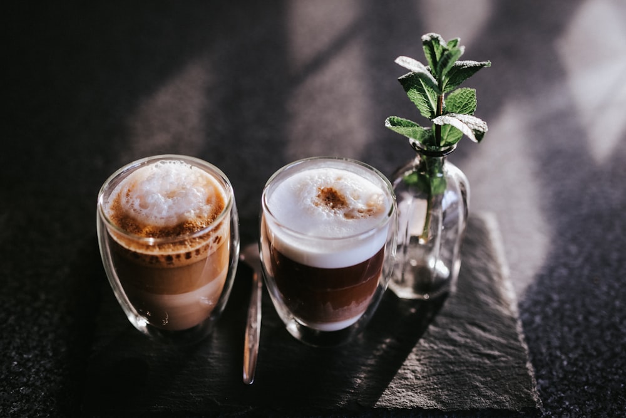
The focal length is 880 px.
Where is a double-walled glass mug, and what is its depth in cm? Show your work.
Location: (170, 245)
Edges: (161, 156), (179, 341)
Apparent size = sqrt((179 - 161)^2 + (341 - 156)^2) = 186 px
Actual size ≈ 11.4 cm
Depth = focal length * actual size / apparent size = 880 * 11.4 / 186 = 53.9 cm
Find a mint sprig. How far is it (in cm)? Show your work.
Location: (435, 98)
Edges: (437, 34), (441, 147)
Apparent size = sqrt((441 - 437)^2 + (147 - 34)^2) = 113 px
Actual size ≈ 6.7 cm
Depth = focal length * actual size / apparent size = 880 * 6.7 / 113 = 52.2 cm
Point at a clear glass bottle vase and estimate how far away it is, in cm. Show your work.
Location: (429, 224)
Edges: (423, 299), (434, 147)
Apparent size = sqrt((434 - 423)^2 + (299 - 147)^2) = 152 px
Actual size ≈ 10.5 cm
Depth = focal length * actual size / apparent size = 880 * 10.5 / 152 = 60.8 cm
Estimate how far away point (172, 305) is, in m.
0.55
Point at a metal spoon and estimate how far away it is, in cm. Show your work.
Location: (253, 313)
Edges: (249, 384), (254, 244)
Apparent size = sqrt((254 - 249)^2 + (384 - 244)^2) = 140 px
Actual size ≈ 9.3 cm
Depth = focal length * actual size / apparent size = 880 * 9.3 / 140 = 58.5 cm
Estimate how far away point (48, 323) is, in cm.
58.4
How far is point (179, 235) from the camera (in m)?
0.52
